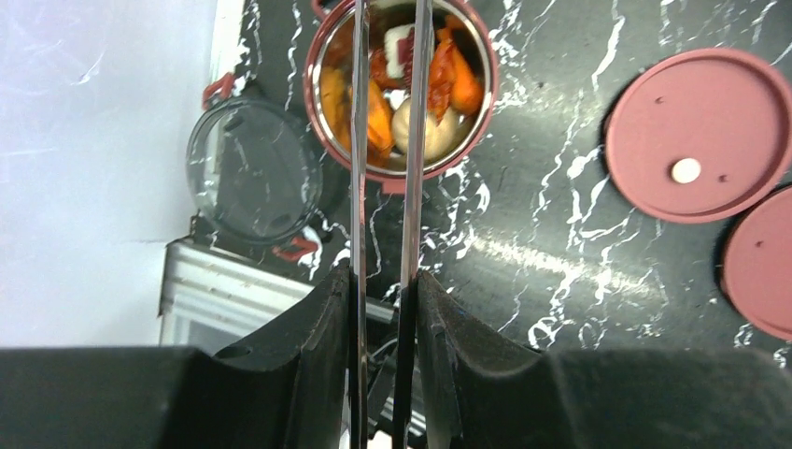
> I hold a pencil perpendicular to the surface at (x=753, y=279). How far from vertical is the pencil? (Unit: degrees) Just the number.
2
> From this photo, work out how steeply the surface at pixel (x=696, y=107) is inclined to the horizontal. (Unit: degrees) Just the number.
1
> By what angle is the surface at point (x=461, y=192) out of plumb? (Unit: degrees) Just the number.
90
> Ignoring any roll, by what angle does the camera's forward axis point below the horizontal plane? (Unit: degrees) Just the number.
75
